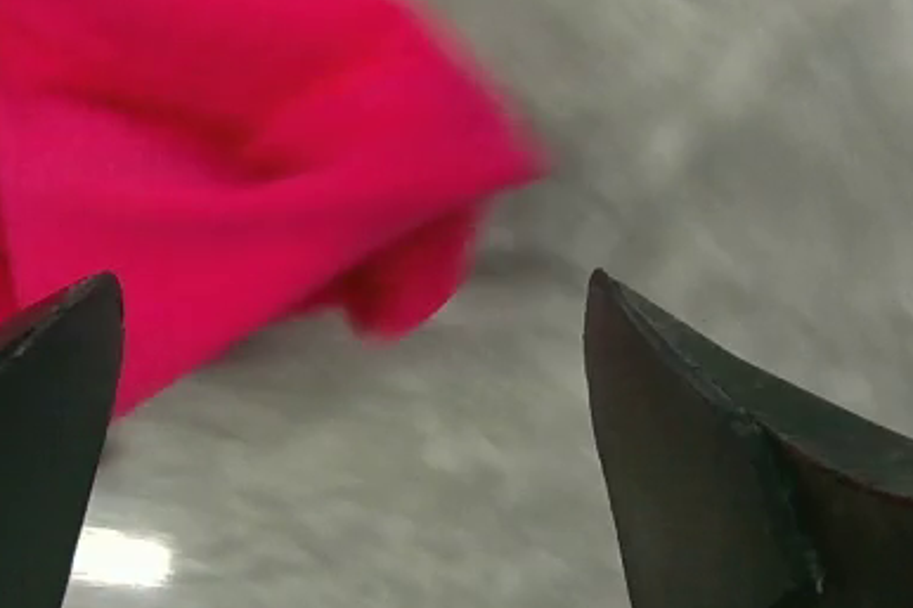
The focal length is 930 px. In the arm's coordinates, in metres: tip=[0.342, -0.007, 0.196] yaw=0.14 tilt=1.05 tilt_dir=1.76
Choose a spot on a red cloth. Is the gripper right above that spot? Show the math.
Red cloth: at (22, 93)
Where the gripper would land: (409, 327)
Error right in the picture ≈ -0.126 m
Error up in the picture ≈ 0.075 m
Picture right, in the arm's axes = (cos(yaw), sin(yaw)) = (cos(0.14), sin(0.14)) = (0.990, 0.140)
Picture up, in the arm's axes = (-sin(yaw), cos(yaw)) = (-0.140, 0.990)
Move = error right × picture right + error up × picture up = -0.126 × (0.990, 0.140) + 0.075 × (-0.140, 0.990) = (-0.135, 0.057) m
Target = tip + move = (0.342, -0.007) + (-0.135, 0.057) = (0.207, 0.050) m
Length of the move = √((-0.135)² + 0.057²) = 0.147 m
Lined up (within 0.02 m)? 0.147 ≥ 0.02, so no
